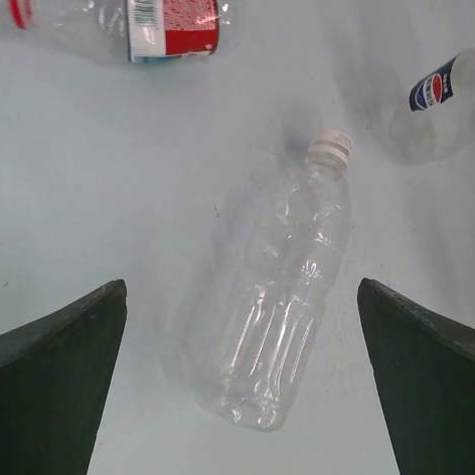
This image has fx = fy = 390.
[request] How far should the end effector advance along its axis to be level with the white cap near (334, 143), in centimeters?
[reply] 15.8
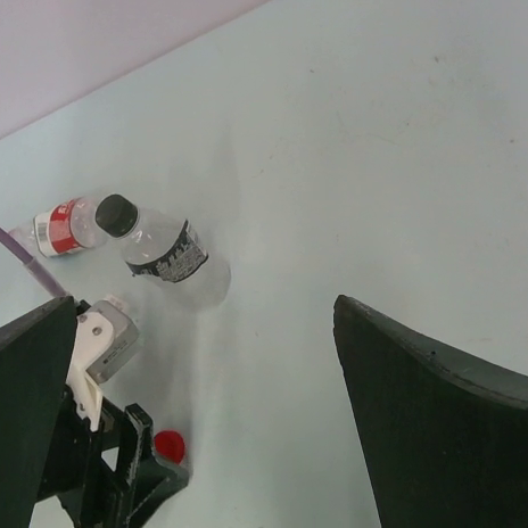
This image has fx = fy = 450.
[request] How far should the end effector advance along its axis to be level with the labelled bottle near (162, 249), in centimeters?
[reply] 14.9
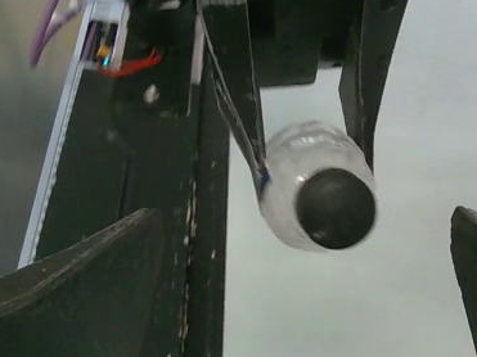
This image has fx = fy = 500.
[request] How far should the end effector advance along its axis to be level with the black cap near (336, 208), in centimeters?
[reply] 2.2
